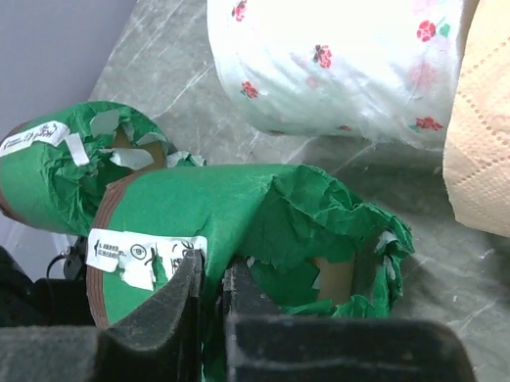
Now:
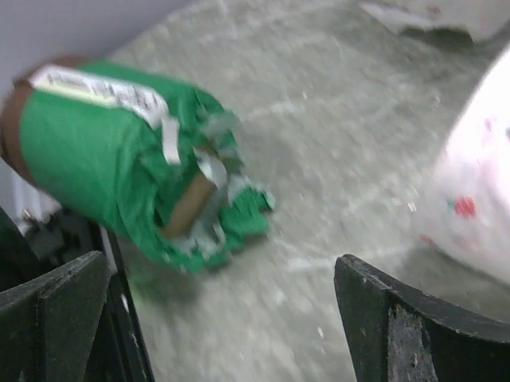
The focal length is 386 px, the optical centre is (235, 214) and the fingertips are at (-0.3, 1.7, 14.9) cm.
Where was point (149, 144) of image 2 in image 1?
[58, 158]
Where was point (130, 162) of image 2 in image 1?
[48, 177]
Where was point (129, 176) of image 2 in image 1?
[52, 188]
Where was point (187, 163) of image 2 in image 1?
[97, 160]
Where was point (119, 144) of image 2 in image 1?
[40, 168]
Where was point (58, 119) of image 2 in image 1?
[11, 170]
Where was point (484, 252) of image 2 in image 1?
[289, 118]
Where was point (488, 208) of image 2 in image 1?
[257, 80]
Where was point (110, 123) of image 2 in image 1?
[33, 157]
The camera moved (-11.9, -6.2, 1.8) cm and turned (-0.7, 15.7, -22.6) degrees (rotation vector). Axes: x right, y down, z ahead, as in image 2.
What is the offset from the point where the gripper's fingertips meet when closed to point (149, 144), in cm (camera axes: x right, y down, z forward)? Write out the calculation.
Match in image 1: (58, 158)
Lens distortion: small
Corrected for the turn = (58, 158) rotated by (0.7, -15.7, 22.6) degrees = (-44, 44)
Parallax in x = -44 - 149 = -193 px
Pixels from centre = -44 - 235 = -279 px
Depth = (focal length * move right - pixels from centre * move ahead) / parallax = (386 * (-11.9) - (-279) * 1.8) / (-193) = (-4593.4 - (-502.2)) / (-193) = -4091.2 / (-193) = 21.2 cm
Right of the camera = (x - centre x) * depth / focal length = (149 - 235) * 21.2 / 386 = -4.7 cm
Down from the camera = (y - centre y) * depth / focal length = (144 - 214) * 21.2 / 386 = -3.8 cm
Offset = (right, down, depth) - fingertips = (-4.7, -3.8, 21.2) - (-0.3, 1.7, 14.9) = (-4.4, -5.5, 6.3) cm
If I closed now, would that point be between the fingertips? no
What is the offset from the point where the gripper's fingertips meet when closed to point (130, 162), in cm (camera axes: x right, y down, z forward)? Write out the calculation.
Match in image 1: (48, 177)
Lens distortion: small
Corrected for the turn = (48, 177) rotated by (0.7, -15.7, 22.6) degrees = (-66, 59)
Parallax in x = -66 - 130 = -196 px
Pixels from centre = -66 - 235 = -301 px
Depth = (focal length * move right - pixels from centre * move ahead) / parallax = (386 * (-11.9) - (-301) * 1.8) / (-196) = (-4593.4 - (-541.8)) / (-196) = -4051.6 / (-196) = 20.7 cm
Right of the camera = (x - centre x) * depth / focal length = (130 - 235) * 20.7 / 386 = -5.6 cm
Down from the camera = (y - centre y) * depth / focal length = (162 - 214) * 20.7 / 386 = -2.8 cm
Offset = (right, down, depth) - fingertips = (-5.6, -2.8, 20.7) - (-0.3, 1.7, 14.9) = (-5.3, -4.5, 5.8) cm
If I closed now, would that point be between the fingertips? no
